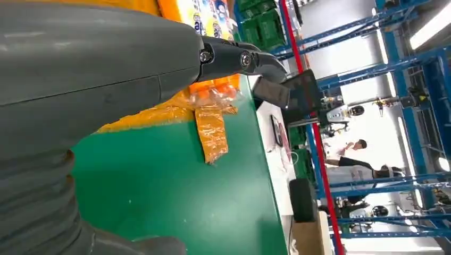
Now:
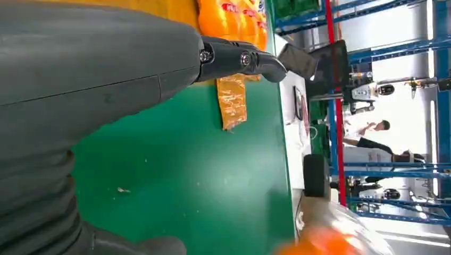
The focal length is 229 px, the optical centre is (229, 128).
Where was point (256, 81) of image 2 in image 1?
[233, 113]
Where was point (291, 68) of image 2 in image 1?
[265, 99]
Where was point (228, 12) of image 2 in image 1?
hidden
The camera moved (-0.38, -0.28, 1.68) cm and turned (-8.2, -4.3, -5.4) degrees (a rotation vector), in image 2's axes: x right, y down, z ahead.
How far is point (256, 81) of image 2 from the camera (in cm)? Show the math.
Same point in image 1: (233, 113)
Lens distortion: small
Corrected for the turn = (233, 113) rotated by (8.2, 4.3, 5.4) degrees = (254, 81)
Disparity in x = 254 − 256 = -2 px, too small to triangulate
Estimated depth ≈ 68.9 cm
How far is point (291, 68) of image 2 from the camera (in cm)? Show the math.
Same point in image 1: (265, 99)
Lens distortion: small
Corrected for the turn = (265, 99) rotated by (8.2, 4.3, 5.4) degrees = (288, 69)
Disparity in x = 288 − 291 = -3 px, too small to triangulate
Estimated depth ≈ 91.6 cm
